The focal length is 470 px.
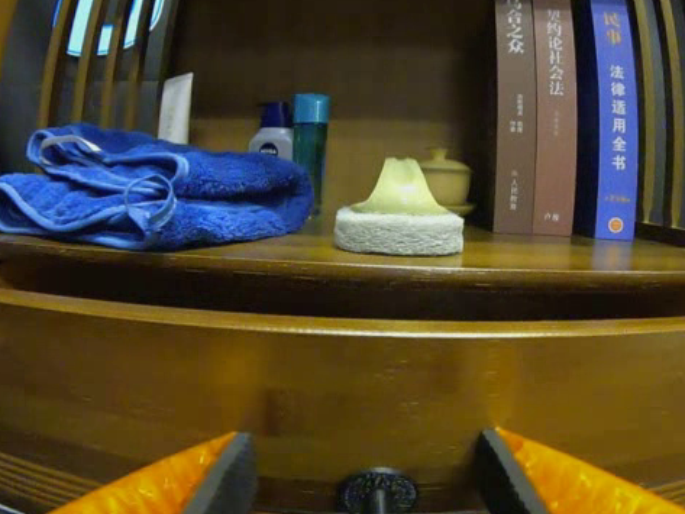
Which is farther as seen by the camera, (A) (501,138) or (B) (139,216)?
(A) (501,138)

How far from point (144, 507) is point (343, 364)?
7.7 centimetres

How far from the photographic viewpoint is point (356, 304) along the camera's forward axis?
218 mm

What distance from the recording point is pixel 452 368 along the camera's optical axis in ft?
0.464

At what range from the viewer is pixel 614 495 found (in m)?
0.087

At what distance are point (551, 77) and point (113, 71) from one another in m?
0.407

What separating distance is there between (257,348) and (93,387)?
0.066 meters

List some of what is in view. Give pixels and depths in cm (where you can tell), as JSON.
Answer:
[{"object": "blue towel", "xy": [149, 186], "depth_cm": 23.3}, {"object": "countertop", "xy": [536, 258]}]

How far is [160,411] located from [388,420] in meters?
0.077

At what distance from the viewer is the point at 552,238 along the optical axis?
1.161 feet

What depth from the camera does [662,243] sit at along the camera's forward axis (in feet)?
1.102

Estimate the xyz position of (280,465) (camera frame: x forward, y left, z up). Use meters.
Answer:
(0.146, 0.022, -0.081)

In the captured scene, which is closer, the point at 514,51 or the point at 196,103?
the point at 514,51

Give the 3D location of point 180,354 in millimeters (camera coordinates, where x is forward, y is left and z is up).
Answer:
(144, 53, -36)

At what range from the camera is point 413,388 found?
0.142 metres

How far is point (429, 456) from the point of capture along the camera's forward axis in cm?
14.4

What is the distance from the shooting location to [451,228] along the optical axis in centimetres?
24.5

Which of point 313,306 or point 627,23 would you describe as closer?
point 313,306
